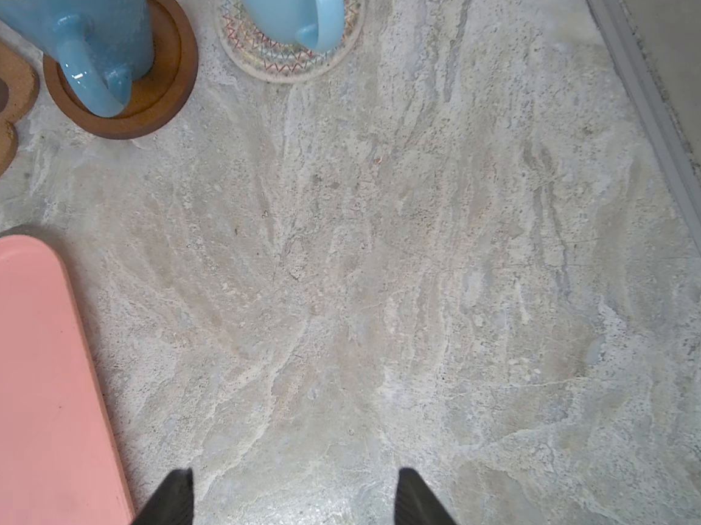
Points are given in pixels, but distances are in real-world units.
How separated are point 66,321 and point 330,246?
0.606ft

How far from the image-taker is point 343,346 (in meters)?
0.271

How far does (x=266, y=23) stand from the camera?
260 mm

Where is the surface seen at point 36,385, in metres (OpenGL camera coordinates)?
(-0.210, -0.077, -0.243)

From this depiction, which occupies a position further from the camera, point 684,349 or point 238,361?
point 684,349

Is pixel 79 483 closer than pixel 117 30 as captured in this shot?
No

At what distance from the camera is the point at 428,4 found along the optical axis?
306 mm

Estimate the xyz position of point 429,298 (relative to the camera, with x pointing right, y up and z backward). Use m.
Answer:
(0.048, -0.022, -0.282)

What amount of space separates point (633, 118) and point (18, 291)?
1.414 feet

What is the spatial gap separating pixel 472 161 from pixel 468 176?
10mm

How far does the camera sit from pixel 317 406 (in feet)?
0.869

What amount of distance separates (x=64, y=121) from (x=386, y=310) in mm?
261

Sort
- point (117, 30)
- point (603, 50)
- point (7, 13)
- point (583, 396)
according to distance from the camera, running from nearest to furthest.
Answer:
point (7, 13)
point (117, 30)
point (583, 396)
point (603, 50)

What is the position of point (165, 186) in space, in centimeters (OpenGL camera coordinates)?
(-13.1, 5.0, -26.9)

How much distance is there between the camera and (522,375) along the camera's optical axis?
0.927 feet

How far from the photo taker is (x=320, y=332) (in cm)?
27.1

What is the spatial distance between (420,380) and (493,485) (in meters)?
0.072

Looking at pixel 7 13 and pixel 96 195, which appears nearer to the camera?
pixel 7 13

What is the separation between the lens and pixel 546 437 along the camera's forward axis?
28.0cm

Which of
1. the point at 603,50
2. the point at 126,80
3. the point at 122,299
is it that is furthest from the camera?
the point at 603,50

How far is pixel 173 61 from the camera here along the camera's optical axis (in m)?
0.270

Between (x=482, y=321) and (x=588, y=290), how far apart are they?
71mm

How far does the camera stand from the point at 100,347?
0.252 metres
